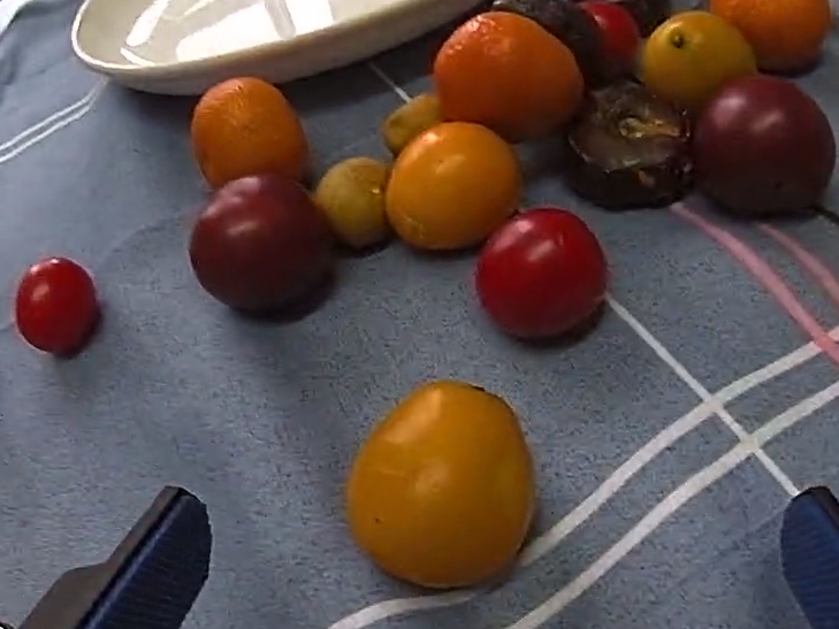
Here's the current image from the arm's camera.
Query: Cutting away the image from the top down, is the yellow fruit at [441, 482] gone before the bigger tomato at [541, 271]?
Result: no
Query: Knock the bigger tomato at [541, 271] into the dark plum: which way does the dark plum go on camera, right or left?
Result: left
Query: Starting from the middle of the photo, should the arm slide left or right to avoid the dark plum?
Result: right
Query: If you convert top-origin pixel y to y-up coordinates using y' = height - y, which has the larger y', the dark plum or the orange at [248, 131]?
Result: the orange
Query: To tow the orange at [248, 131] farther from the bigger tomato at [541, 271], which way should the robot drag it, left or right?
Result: left
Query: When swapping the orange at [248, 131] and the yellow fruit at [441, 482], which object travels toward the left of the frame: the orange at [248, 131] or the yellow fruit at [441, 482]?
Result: the yellow fruit
